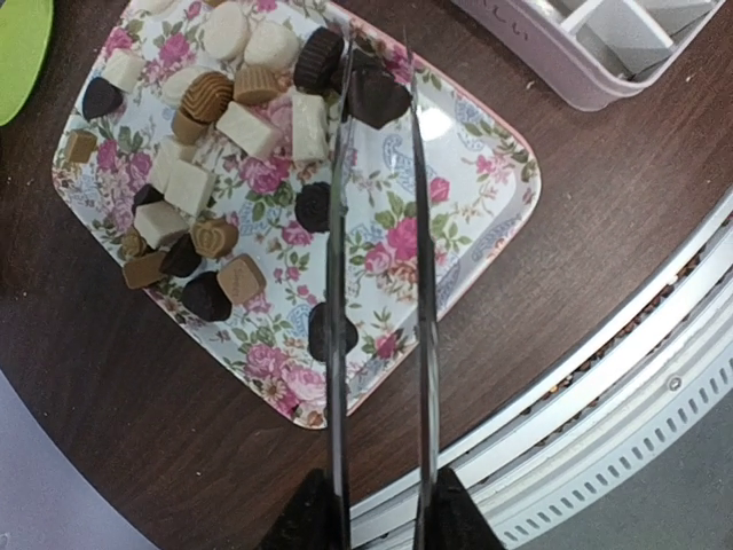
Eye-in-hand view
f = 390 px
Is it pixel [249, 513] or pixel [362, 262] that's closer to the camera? pixel [362, 262]
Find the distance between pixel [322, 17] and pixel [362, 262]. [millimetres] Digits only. 144
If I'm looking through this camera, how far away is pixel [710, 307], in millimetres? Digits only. 194
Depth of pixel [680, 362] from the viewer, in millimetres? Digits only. 204
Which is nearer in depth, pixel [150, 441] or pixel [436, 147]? pixel [436, 147]
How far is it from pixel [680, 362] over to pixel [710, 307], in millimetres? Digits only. 43
